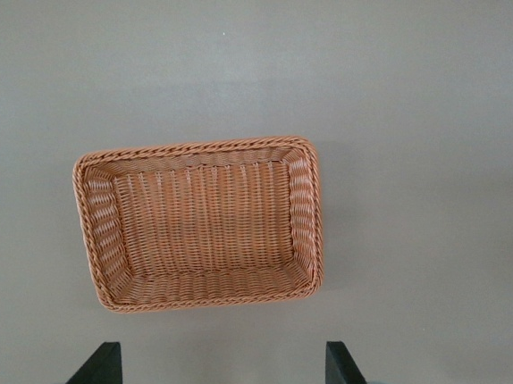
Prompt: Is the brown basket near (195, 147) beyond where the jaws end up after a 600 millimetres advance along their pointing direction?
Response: No

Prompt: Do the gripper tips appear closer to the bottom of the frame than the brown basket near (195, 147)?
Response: Yes

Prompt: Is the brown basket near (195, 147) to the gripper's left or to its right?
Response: left

